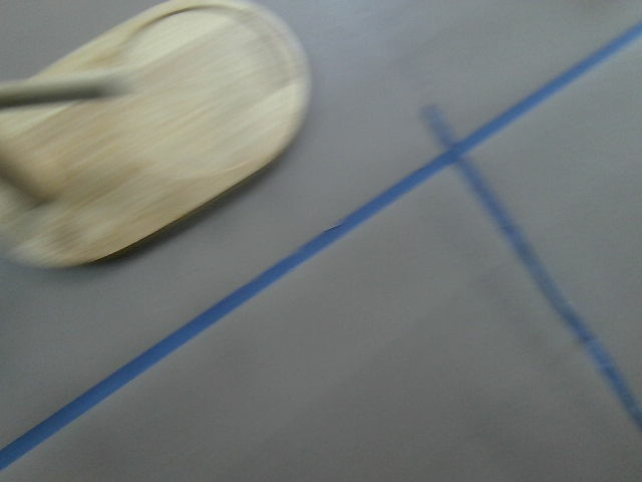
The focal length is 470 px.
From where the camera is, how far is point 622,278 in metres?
0.32

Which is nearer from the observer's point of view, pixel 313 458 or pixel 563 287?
pixel 313 458

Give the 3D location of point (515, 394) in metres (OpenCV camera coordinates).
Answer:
(0.124, 0.096, 0.299)

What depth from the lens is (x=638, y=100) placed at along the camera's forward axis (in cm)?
36.2

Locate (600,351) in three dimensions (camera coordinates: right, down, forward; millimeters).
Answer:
(186, 72, 311)

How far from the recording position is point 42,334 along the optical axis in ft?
0.91

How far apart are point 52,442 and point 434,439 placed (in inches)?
8.82

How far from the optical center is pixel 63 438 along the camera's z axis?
265 mm

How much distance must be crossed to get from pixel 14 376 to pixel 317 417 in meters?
0.18

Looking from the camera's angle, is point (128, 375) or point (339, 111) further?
point (339, 111)

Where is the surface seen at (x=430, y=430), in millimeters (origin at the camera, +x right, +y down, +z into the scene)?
(68, 115, 288)

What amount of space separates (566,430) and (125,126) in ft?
1.14

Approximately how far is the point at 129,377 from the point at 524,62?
0.35 metres

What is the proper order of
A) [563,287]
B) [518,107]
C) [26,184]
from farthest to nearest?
[518,107] → [563,287] → [26,184]

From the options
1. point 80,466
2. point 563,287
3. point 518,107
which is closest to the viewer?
point 80,466

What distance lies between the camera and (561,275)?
1.047ft

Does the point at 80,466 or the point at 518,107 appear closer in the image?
the point at 80,466

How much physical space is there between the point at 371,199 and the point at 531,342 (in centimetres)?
14.1

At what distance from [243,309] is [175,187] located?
0.09 metres

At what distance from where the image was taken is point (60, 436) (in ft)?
0.87

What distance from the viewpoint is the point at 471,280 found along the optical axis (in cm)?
31.1

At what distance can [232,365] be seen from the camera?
0.933 ft

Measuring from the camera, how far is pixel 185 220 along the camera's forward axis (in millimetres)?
300
